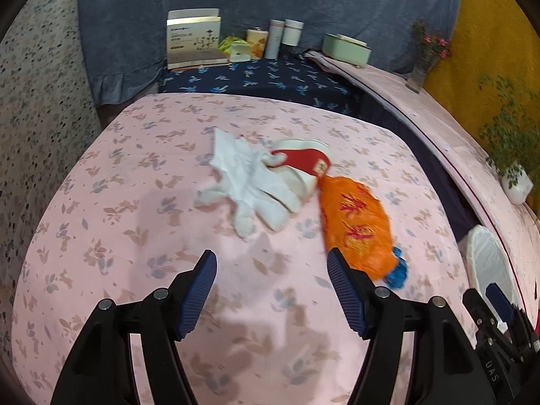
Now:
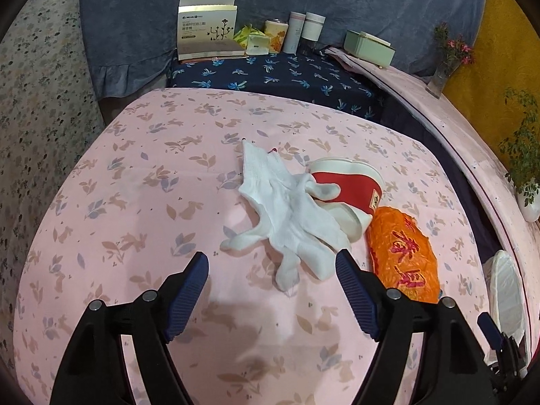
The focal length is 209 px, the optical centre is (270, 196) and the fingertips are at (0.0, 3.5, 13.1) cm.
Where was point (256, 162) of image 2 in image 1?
[224, 143]
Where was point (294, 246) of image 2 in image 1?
[250, 202]
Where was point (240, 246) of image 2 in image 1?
[207, 201]
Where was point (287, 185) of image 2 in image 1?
[248, 159]
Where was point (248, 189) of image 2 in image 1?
[217, 162]
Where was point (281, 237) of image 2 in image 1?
[241, 196]
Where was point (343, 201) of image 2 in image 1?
[288, 165]
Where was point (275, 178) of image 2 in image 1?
[238, 154]
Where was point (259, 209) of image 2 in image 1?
[222, 174]
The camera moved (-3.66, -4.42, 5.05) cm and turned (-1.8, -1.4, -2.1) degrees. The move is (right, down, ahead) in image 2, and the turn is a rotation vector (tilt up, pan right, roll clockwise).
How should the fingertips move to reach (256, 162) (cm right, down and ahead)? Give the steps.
Match in image 1: (224, 143)
Lens distortion: too large to triangulate
Estimated depth ≈ 20.7 cm
Right of the camera = (x − centre x) × depth / focal length = (256 − 270) × 20.7 / 209 = -1.4 cm
Down from the camera = (y − centre y) × depth / focal length = (162 − 196) × 20.7 / 209 = -3.4 cm
From the fingertips = (right, down, depth) − fingertips = (-1.4, -3.4, 20.7) − (0.0, 3.5, 13.1) = (-1.4, -6.9, 7.6) cm
Between the fingers? no
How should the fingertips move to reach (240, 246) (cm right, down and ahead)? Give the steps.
Match in image 1: (207, 201)
Lens distortion: small
Without the rotation = (207, 201) rotated by (1.8, 1.4, 2.1) degrees = (213, 192)
Shift in y = 192 − 246 = -54 px
Pixels from centre = 192 − 196 = -4 px
Depth = (focal length × move down − pixels from centre × move ahead) / shift = (209 × (-4.42) − (-4) × 5.05) / (-54) = (-923.78 − (-20.2)) / (-54) = -903.58 / (-54) = 16.7 cm
Right of the camera = (x − centre x) × depth / focal length = (240 − 270) × 16.7 / 209 = -2.4 cm
Down from the camera = (y − centre y) × depth / focal length = (246 − 196) × 16.7 / 209 = 4.0 cm
From the fingertips = (right, down, depth) − fingertips = (-2.4, 4.0, 16.7) − (0.0, 3.5, 13.1) = (-2.4, 0.5, 3.6) cm
Between the fingers? no
